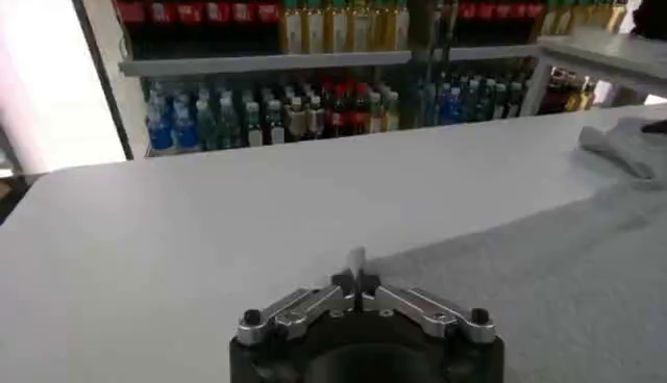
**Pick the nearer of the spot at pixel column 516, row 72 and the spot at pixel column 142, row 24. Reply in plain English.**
From the camera's viewpoint, the closer of the spot at pixel column 516, row 72 and the spot at pixel column 142, row 24 is the spot at pixel column 142, row 24.

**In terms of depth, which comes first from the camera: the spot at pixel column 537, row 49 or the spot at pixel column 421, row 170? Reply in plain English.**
Between the spot at pixel column 537, row 49 and the spot at pixel column 421, row 170, the lens is nearest to the spot at pixel column 421, row 170.

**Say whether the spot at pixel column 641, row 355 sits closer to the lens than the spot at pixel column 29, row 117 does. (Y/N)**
Y

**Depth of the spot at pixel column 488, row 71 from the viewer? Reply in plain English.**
Judging by eye, the spot at pixel column 488, row 71 is 148.5 cm from the camera.

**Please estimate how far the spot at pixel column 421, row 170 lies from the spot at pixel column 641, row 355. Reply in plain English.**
distance from the spot at pixel column 421, row 170 to the spot at pixel column 641, row 355 is roughly 21.8 cm

